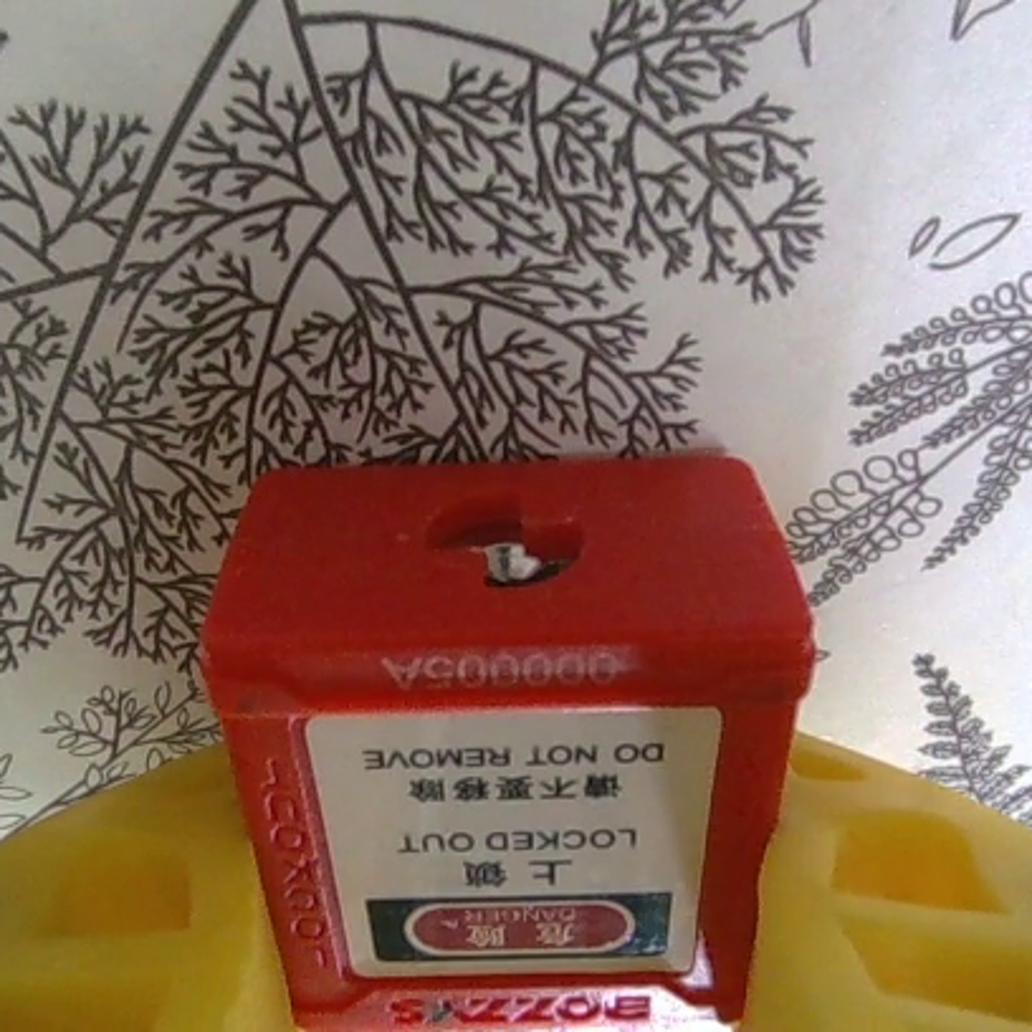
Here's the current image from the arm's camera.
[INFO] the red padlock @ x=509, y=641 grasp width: 0.04 metres.
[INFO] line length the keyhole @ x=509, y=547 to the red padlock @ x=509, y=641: 0.01 metres.
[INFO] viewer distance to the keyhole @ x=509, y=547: 0.07 metres.
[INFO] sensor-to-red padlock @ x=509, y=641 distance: 0.06 metres.
